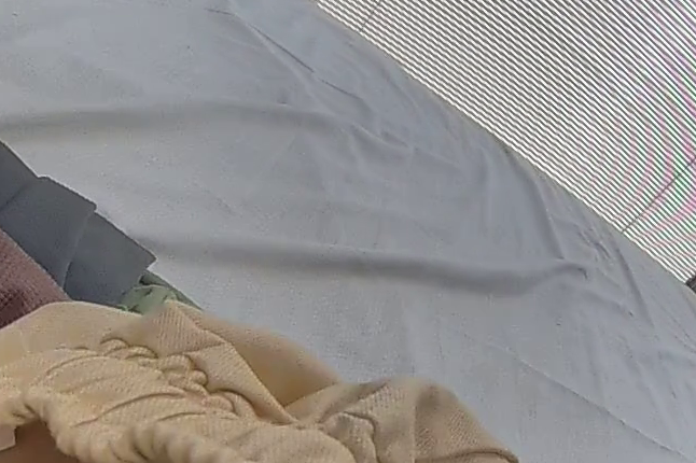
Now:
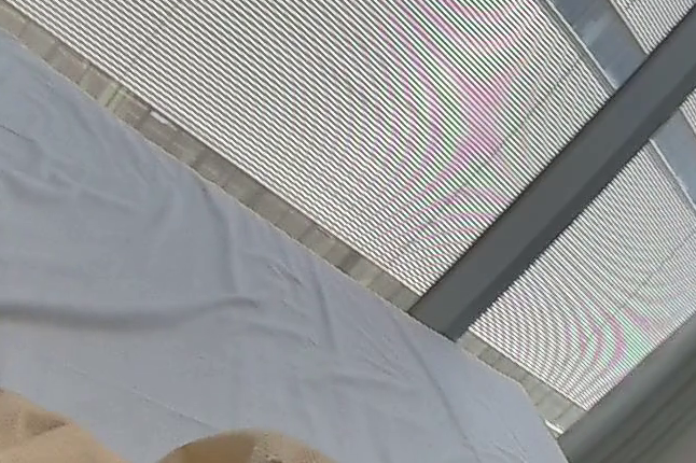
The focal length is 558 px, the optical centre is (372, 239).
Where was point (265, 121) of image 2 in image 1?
[557, 83]
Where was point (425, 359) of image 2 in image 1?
out of view
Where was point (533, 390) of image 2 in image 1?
out of view
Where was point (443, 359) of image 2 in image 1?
out of view
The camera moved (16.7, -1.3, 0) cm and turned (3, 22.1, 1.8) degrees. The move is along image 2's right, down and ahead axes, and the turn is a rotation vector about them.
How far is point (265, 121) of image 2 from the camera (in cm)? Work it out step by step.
In image 1: (557, 83)
Lens distortion: too large to triangulate
Depth by eye ≈ 124.3 cm
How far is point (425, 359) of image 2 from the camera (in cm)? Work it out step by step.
In image 1: out of view, so can't triangulate
Depth by eye ≈ 120.8 cm
